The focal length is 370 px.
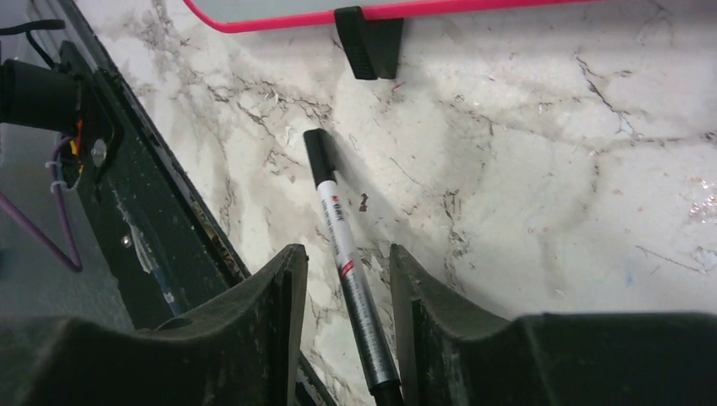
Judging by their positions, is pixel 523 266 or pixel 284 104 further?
pixel 284 104

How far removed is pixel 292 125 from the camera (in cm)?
21.9

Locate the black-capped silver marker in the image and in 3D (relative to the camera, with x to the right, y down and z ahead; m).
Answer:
(331, 203), at (-0.014, -0.001, 0.177)

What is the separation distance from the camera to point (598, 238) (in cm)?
12.9

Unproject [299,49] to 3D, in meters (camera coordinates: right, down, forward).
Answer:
(-0.037, -0.094, 0.218)

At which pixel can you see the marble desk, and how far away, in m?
(550, 169), 0.138 m

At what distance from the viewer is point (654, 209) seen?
120 mm

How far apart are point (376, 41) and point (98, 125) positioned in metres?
0.34

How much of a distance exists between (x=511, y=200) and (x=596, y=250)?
0.04 m

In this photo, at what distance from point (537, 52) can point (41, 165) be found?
601 millimetres

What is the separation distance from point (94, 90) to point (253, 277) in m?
0.39

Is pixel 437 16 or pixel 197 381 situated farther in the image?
pixel 437 16

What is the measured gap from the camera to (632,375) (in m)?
0.03

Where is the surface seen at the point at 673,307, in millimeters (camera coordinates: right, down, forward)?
(101, 33, 116)

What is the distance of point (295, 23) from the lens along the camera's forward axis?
0.18m

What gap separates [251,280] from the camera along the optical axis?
0.347 ft

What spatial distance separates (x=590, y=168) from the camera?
131 mm

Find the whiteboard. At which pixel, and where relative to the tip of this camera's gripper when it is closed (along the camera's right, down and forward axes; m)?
(254, 20), offset (-0.053, -0.120, 0.048)

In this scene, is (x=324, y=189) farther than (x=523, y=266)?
Yes

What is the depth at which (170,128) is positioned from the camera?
30.1 centimetres
